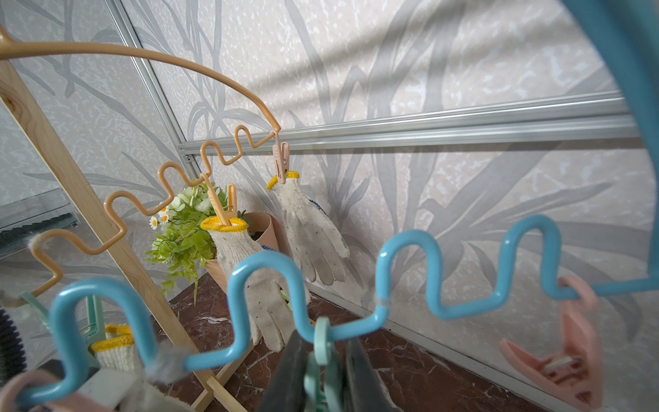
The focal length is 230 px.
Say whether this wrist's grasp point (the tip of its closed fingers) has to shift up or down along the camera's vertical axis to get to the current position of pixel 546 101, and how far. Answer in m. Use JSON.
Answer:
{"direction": "up", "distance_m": 0.137}

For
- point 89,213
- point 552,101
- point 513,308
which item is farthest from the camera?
point 513,308

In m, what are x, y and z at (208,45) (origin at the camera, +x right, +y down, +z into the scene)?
(-0.234, -0.312, 0.480)

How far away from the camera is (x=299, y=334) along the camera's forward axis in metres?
0.09

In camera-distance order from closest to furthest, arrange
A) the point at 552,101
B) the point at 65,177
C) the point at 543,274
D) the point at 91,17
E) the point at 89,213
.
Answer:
the point at 543,274 < the point at 552,101 < the point at 65,177 < the point at 89,213 < the point at 91,17

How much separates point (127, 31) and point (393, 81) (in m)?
0.74

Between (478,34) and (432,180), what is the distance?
0.16 m

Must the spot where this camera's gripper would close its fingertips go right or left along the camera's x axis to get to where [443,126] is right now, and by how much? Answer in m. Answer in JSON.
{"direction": "right", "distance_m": 0.136}

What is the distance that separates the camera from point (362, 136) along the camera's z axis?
32.5 cm

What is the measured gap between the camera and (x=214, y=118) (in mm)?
591

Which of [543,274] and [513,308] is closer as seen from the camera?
[543,274]

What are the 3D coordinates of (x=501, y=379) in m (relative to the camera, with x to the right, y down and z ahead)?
(0.291, 0.260, 0.375)

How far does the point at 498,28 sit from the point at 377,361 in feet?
1.59

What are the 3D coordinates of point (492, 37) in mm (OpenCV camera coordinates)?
(166, -154, 224)

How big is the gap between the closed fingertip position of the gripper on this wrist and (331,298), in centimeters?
53.4

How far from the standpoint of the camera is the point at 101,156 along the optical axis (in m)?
0.63

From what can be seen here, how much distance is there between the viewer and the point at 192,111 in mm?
643

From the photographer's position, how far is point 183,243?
469 millimetres

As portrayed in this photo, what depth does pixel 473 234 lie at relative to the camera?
1.065 ft

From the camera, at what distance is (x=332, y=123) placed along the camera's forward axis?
384 mm

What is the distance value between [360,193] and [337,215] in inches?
3.31

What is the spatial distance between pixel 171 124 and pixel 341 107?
0.62 metres

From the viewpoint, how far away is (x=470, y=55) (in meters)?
0.24

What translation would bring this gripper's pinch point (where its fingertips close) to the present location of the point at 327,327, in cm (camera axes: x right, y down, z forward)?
(0.1, -1.1, -1.3)

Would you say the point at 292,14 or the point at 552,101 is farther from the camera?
the point at 292,14

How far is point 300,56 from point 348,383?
399 millimetres

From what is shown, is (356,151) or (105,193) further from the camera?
(105,193)
